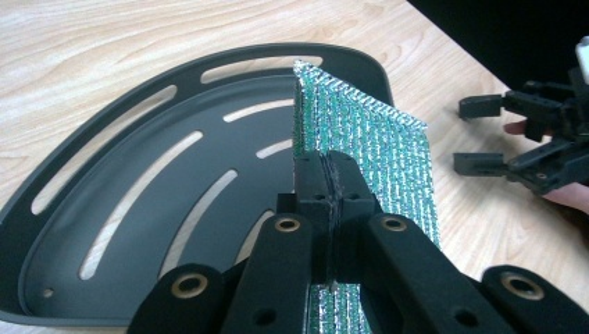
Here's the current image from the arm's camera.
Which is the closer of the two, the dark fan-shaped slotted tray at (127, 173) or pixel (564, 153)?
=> It looks like the dark fan-shaped slotted tray at (127, 173) is nearer.
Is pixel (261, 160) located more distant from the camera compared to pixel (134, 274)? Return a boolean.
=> true
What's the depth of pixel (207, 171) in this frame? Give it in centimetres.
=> Looks like 21.4cm.
